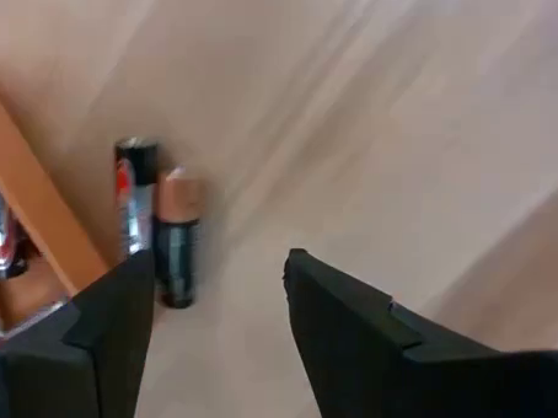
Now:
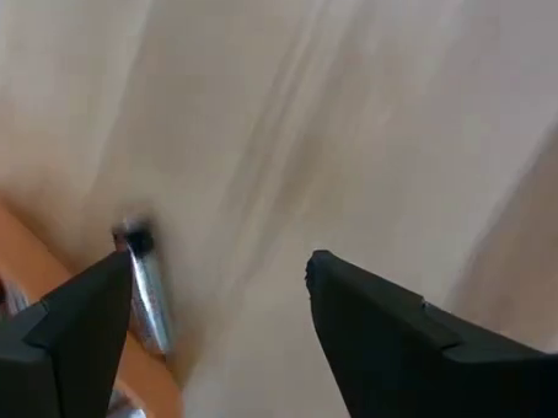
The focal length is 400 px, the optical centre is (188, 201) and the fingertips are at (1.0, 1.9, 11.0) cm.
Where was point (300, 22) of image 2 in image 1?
out of view
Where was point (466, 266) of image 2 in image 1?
[468, 272]
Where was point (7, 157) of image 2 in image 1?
[9, 35]
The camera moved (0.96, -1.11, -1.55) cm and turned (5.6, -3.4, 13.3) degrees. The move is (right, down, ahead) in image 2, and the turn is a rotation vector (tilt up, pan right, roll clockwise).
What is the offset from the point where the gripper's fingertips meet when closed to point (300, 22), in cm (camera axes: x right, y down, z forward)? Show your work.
Same point in image 1: out of view, so can't triangulate
Depth by eye ≈ 13.3 cm
Right of the camera = (x - centre x) * depth / focal length = (300 - 188) * 13.3 / 400 = 3.7 cm
Down from the camera = (y - centre y) * depth / focal length = (22 - 201) * 13.3 / 400 = -6.0 cm
Offset = (right, down, depth) - fingertips = (3.7, -6.0, 13.3) - (1.0, 1.9, 11.0) = (2.7, -7.9, 2.3) cm
Between the fingers? no
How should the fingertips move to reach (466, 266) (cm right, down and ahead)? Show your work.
Same point in image 1: (468, 272)
Lens distortion: small
Without the rotation = (468, 272) rotated by (-5.6, 3.4, -13.3) degrees = (524, 243)
Disparity in x = 524 - 466 = 58 px
Pixels from centre = 524 - 188 = 336 px
Depth = (focal length * move right - pixels from centre * move ahead) / disparity = (400 * 0.96 - 336 * (-1.55)) / 58 = (384 - (-520.8)) / 58 = 904.8 / 58 = 15.6 cm
Right of the camera ≈ 11.0 cm
Down from the camera ≈ 2.6 cm
Offset = (right, down, depth) - fingertips = (11.0, 2.6, 15.6) - (1.0, 1.9, 11.0) = (10.0, 0.7, 4.6) cm
Between the fingers? no
